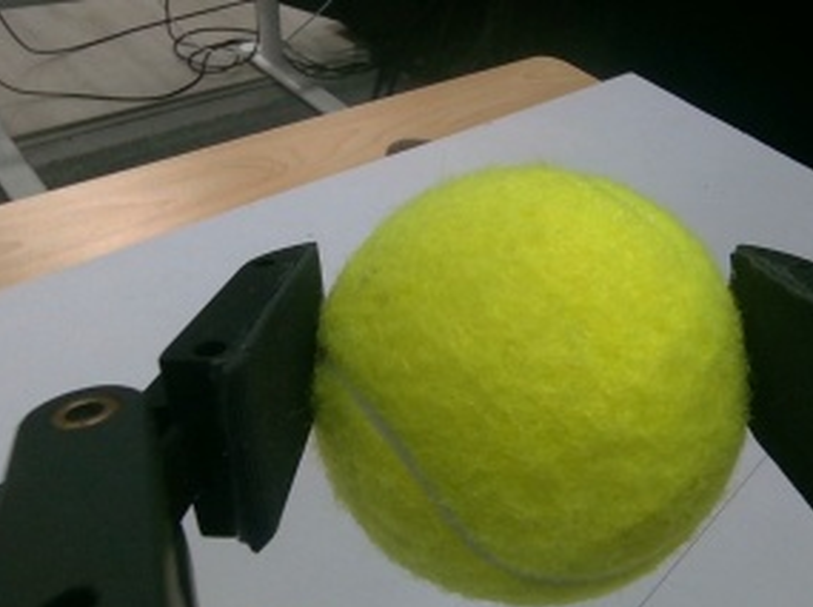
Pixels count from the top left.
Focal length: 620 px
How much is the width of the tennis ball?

Roughly 6.8 cm

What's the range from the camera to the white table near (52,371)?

Roughly 26.1 cm

